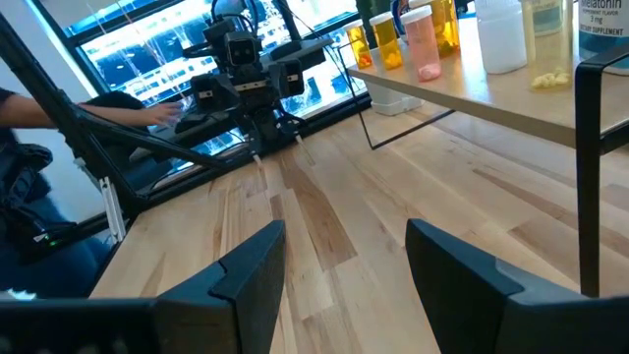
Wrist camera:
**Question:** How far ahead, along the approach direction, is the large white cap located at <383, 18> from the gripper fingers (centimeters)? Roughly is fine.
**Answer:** 30 centimeters

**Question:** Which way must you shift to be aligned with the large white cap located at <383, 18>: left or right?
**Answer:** right

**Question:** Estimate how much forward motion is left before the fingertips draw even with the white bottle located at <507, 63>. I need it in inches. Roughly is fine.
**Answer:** 6 inches

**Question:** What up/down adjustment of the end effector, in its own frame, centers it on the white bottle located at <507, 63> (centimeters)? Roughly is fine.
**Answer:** up by 5 centimeters

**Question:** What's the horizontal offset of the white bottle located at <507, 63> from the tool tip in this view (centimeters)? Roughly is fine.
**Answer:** right by 13 centimeters

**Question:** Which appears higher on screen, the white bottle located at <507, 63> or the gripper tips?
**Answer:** the white bottle located at <507, 63>

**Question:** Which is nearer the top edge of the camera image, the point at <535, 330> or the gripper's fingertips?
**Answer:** the gripper's fingertips

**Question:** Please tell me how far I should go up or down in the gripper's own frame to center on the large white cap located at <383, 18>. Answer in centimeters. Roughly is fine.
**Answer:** up by 10 centimeters

